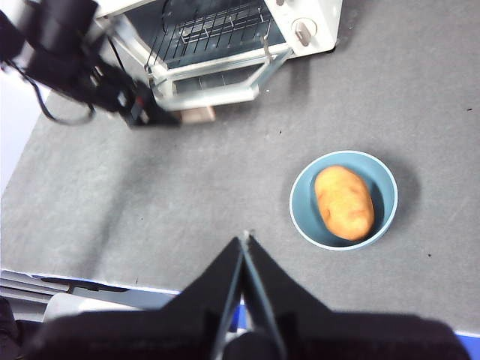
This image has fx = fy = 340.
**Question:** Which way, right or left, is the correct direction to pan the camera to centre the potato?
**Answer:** right

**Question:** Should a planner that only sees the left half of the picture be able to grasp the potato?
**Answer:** no

